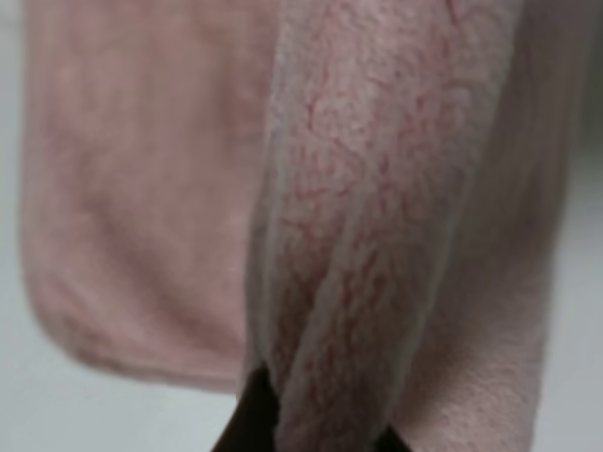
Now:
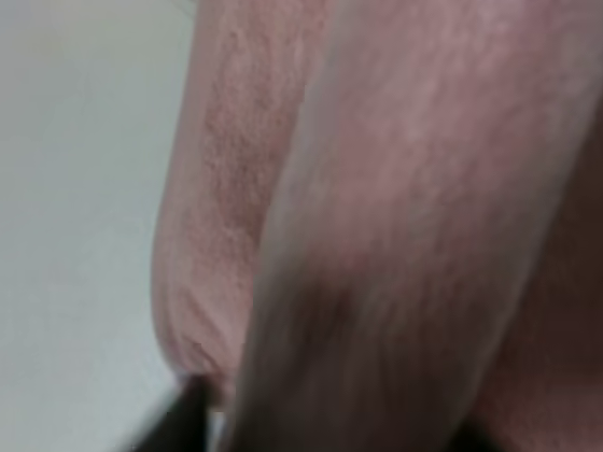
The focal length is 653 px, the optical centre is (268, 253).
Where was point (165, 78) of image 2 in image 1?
[9, 70]
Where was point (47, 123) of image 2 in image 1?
out of view
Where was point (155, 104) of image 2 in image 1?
[3, 94]
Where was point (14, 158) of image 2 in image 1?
out of view
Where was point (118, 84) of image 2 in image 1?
out of view
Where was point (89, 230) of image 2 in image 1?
out of view
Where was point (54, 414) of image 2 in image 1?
out of view
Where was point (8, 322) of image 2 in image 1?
out of view
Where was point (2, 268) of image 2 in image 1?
out of view
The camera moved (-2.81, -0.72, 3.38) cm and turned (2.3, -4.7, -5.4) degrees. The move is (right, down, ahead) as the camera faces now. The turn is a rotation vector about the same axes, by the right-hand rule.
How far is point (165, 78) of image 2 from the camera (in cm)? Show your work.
In image 1: (9, 70)
Lens distortion: small
Without the rotation = (9, 70) rotated by (-2.3, 4.7, 5.4) degrees = (88, 82)
Disparity in x = 88 − 165 = -77 px
Pixels from centre = 88 − 268 = -180 px
Depth = (focal length × move right − pixels from centre × move ahead) / disparity = (653 × (-2.81) − (-180) × 3.38) / (-77) = (-1834.93 − (-608.4)) / (-77) = -1226.53 / (-77) = 15.9 cm
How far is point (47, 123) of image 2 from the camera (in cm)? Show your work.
In image 1: out of view, so can't triangulate
Estimated depth ≈ 17.8 cm
